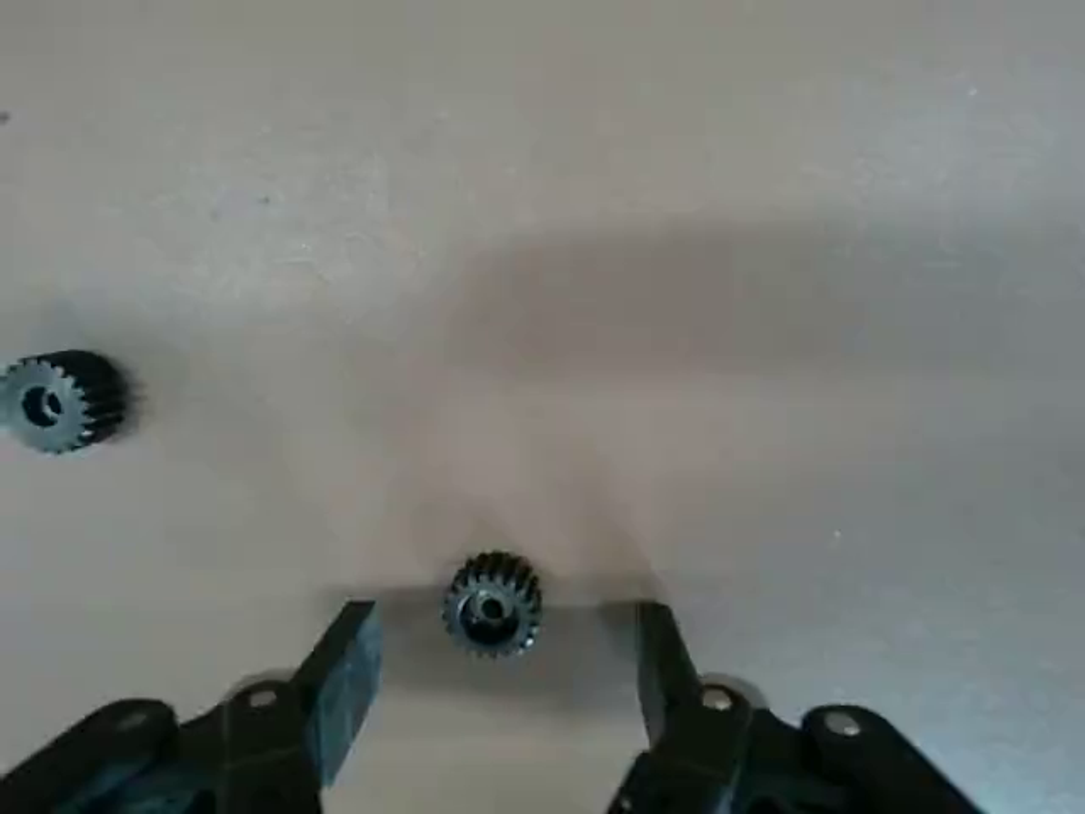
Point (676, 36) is 0.0cm above the table.
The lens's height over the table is 14.1cm.
